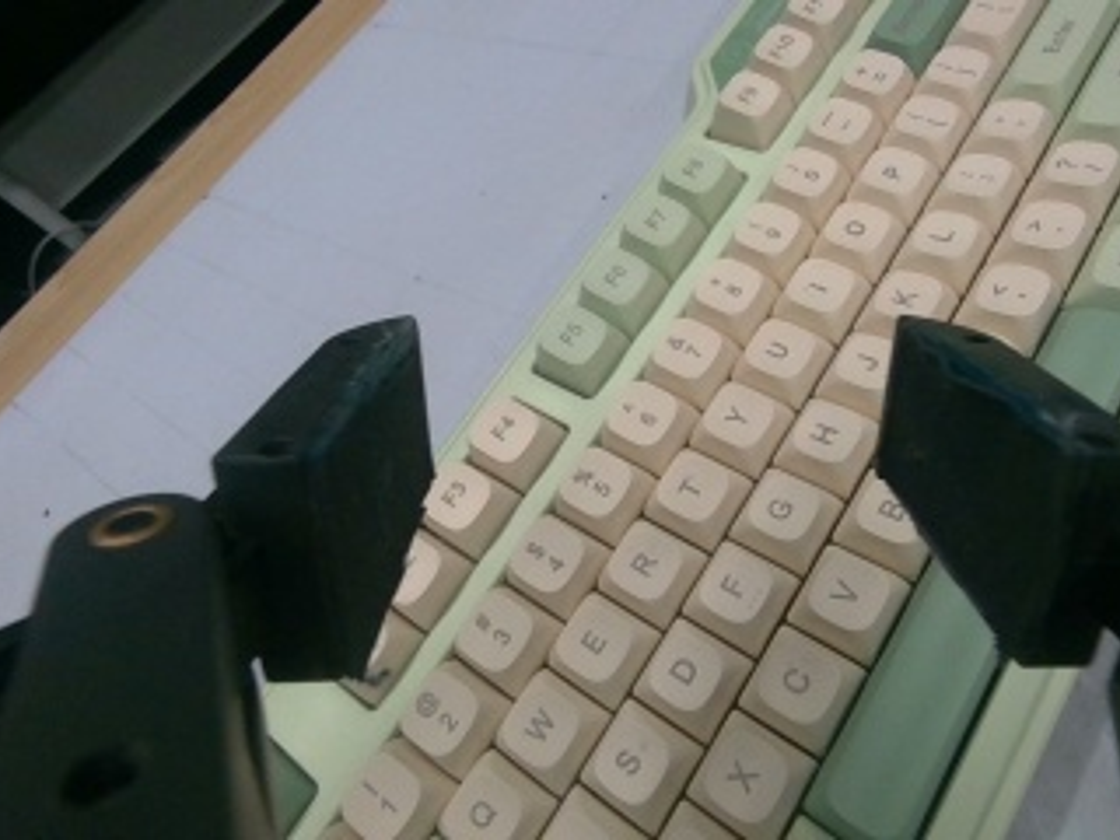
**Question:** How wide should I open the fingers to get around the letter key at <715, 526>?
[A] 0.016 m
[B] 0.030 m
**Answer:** [A] 0.016 m

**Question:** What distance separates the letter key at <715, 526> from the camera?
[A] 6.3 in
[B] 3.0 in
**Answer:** [A] 6.3 in

